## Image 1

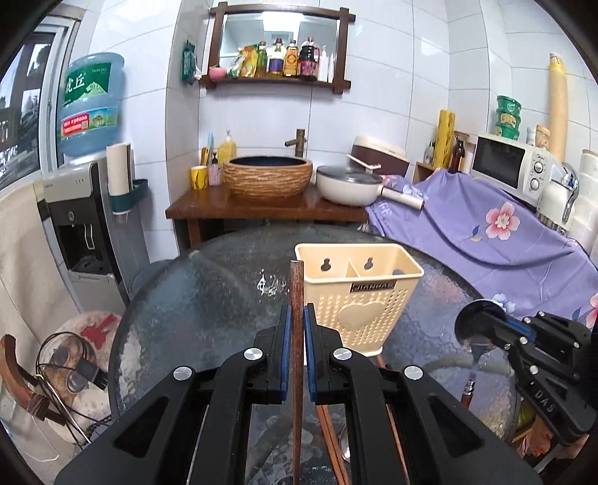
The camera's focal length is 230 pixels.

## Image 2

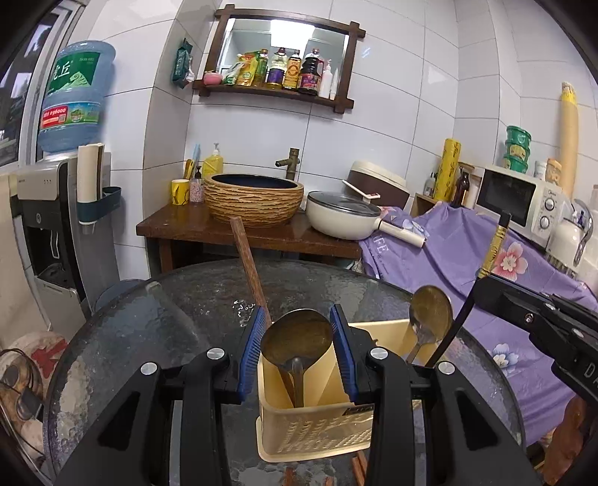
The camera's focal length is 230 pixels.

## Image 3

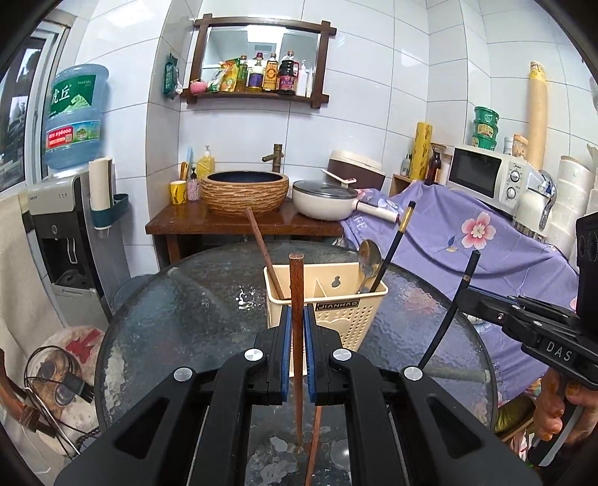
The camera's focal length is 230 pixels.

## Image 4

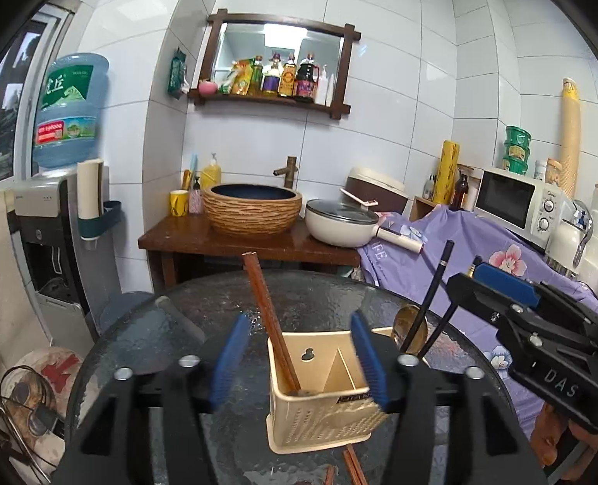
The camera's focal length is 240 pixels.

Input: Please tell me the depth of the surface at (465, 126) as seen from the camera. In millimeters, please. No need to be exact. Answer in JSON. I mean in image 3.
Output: {"answer_mm": 859}
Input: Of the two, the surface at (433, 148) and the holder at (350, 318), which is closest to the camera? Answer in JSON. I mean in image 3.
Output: {"answer": "holder at (350, 318)"}
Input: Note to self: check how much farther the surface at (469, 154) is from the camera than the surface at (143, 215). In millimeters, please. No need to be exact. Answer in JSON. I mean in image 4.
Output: {"answer_mm": 280}
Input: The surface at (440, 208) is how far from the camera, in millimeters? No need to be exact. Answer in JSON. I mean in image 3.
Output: {"answer_mm": 916}
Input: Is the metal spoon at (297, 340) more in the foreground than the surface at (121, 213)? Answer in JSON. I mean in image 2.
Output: {"answer": true}
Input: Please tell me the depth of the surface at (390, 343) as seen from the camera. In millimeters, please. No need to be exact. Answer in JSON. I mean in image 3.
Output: {"answer_mm": 379}
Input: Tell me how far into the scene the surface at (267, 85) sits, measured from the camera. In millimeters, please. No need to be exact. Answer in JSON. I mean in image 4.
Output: {"answer_mm": 886}
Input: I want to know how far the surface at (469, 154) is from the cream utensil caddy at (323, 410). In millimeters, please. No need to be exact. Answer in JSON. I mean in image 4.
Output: {"answer_mm": 1407}
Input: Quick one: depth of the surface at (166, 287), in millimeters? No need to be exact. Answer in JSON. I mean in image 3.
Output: {"answer_mm": 454}
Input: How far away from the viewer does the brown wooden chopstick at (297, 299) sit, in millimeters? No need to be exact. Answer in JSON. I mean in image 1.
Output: {"answer_mm": 119}
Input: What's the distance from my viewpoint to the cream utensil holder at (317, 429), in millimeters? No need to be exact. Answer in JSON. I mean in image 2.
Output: {"answer_mm": 120}
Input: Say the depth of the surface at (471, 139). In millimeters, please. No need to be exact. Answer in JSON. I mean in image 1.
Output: {"answer_mm": 856}
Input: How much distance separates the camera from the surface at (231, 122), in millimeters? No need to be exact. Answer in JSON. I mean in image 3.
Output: {"answer_mm": 1033}
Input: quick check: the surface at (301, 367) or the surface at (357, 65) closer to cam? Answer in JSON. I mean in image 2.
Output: {"answer": "surface at (301, 367)"}
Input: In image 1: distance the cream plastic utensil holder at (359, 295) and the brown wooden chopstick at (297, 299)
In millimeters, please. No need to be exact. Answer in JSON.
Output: {"answer_mm": 135}
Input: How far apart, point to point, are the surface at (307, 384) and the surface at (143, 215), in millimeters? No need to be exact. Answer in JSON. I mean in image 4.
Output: {"answer_mm": 803}
